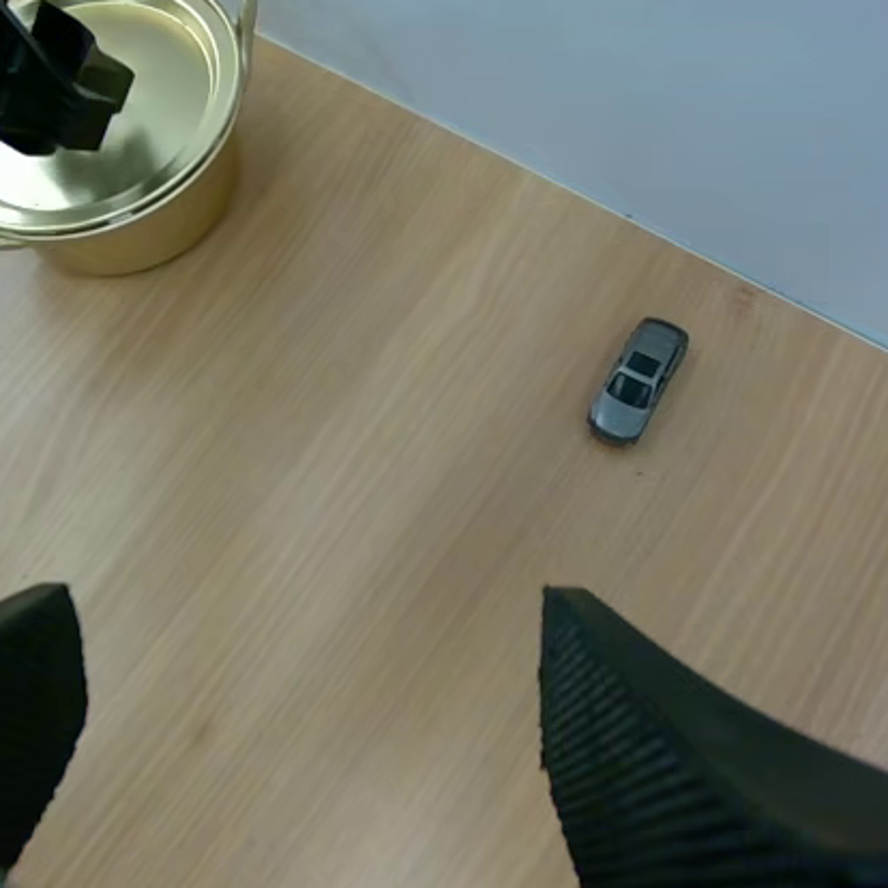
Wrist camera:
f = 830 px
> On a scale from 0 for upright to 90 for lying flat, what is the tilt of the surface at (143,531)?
90 degrees
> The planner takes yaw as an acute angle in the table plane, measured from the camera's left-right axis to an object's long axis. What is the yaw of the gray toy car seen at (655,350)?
59 degrees
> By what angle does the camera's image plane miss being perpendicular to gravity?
19 degrees
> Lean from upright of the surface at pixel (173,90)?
84 degrees
